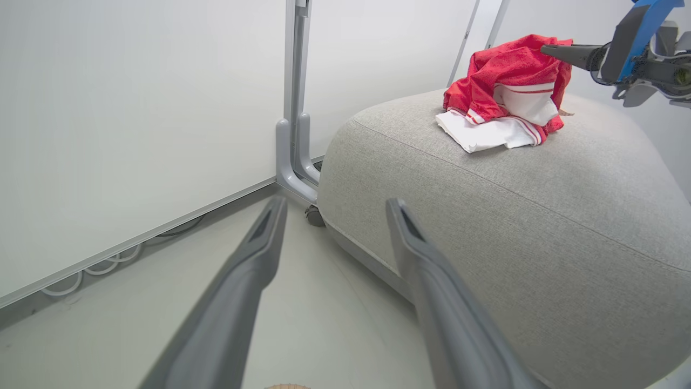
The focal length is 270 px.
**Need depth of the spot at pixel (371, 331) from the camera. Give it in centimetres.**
The scene depth at the spot at pixel (371, 331) is 49.0 centimeters.

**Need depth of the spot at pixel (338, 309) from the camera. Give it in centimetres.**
The scene depth at the spot at pixel (338, 309) is 51.8 centimeters.

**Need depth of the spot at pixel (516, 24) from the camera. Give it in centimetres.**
The scene depth at the spot at pixel (516, 24) is 112.5 centimeters.

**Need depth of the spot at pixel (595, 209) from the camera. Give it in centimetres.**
The scene depth at the spot at pixel (595, 209) is 28.8 centimeters.

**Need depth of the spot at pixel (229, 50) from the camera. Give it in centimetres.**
The scene depth at the spot at pixel (229, 50) is 48.4 centimeters.

